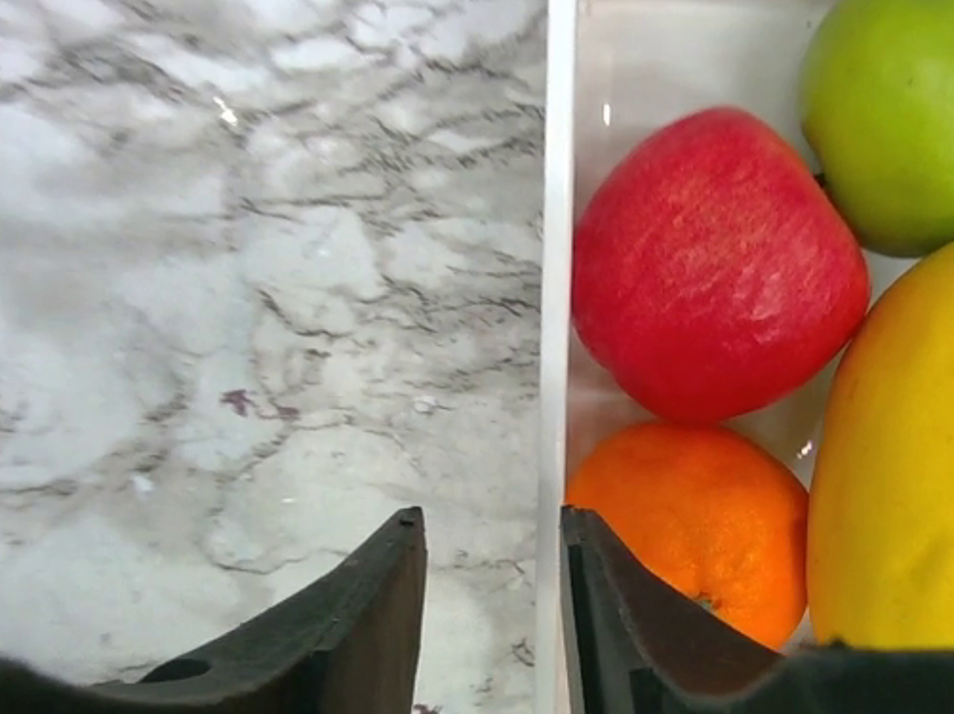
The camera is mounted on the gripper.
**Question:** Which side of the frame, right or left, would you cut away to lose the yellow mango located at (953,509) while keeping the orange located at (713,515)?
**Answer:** Right.

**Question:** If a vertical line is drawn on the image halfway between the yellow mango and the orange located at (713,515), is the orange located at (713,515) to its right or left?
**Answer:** Left.

